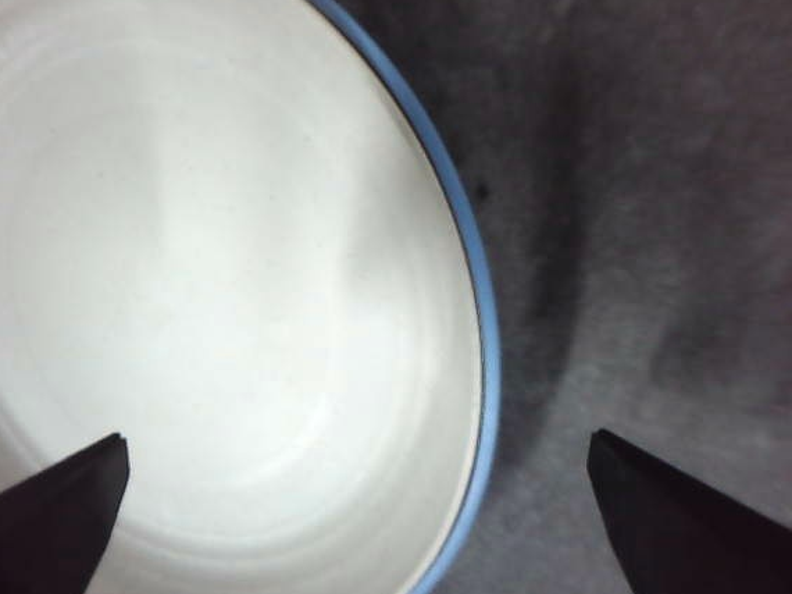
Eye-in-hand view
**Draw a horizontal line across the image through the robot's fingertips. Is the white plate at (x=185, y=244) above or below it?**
Above.

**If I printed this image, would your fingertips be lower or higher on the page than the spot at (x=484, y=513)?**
Higher.

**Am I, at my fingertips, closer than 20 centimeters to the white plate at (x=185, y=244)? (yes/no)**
Yes.

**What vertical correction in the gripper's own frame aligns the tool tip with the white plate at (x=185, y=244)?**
Up 2.1 centimeters.

